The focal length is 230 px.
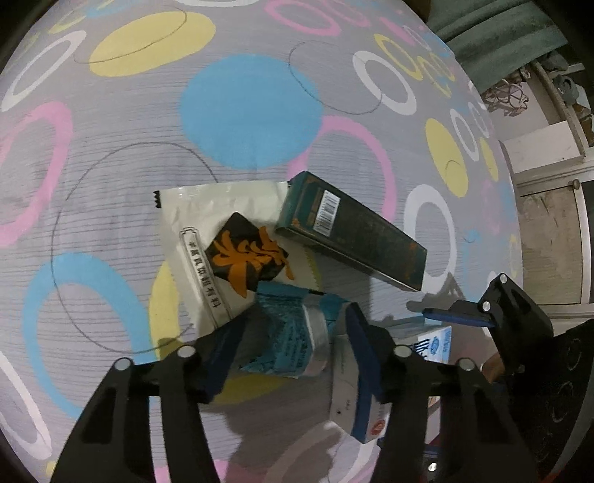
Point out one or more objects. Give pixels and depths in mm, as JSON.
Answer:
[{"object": "crumpled blue wrapper", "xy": [290, 334], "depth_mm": 98}, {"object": "dark green box", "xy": [356, 234], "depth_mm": 130}, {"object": "white sachet", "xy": [208, 230], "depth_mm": 110}]

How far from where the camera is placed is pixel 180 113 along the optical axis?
10.7cm

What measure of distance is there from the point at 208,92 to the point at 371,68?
0.194 metres

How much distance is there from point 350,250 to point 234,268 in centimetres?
6.5

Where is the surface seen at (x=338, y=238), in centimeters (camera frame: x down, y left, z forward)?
(-0.6, -2.4, 12.4)

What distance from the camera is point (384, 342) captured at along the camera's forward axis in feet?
0.266

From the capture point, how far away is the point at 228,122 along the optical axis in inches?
4.70

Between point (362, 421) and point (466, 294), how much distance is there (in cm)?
21.8

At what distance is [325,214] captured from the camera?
0.122 m

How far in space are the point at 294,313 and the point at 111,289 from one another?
9.4cm

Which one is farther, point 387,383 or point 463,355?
point 463,355

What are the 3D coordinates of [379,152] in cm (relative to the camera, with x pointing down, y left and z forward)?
(-8.2, -7.2, 17.1)

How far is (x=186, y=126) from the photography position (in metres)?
0.108

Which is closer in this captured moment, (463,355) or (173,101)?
(173,101)

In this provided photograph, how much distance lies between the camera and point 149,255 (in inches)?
3.80

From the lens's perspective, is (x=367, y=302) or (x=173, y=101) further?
(x=367, y=302)

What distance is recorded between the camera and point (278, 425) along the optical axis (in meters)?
0.113

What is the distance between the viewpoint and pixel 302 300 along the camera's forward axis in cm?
10.8
